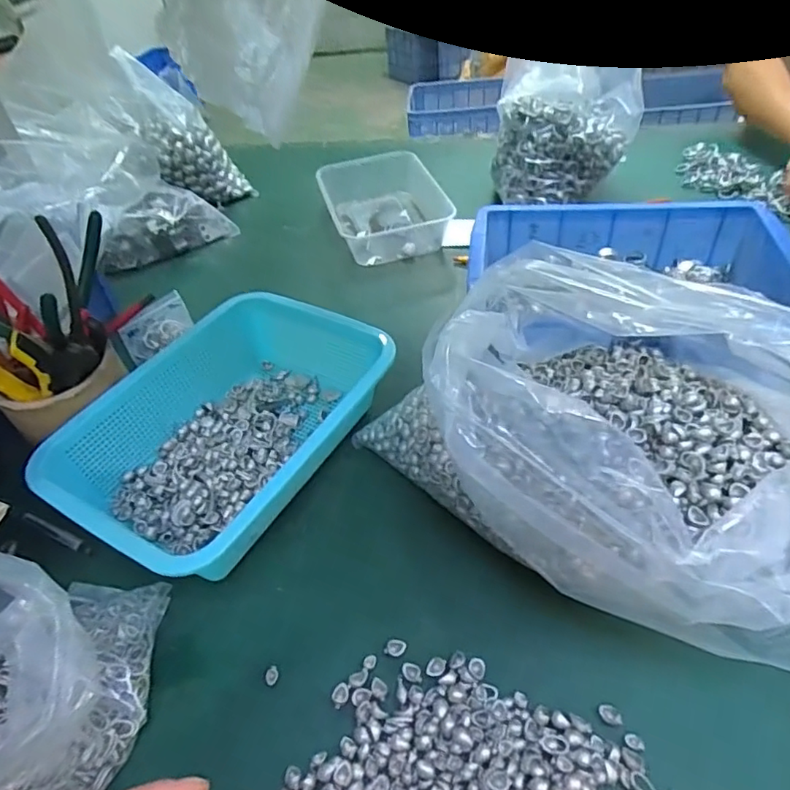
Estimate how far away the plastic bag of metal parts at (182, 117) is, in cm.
78.6
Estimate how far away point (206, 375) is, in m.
0.450
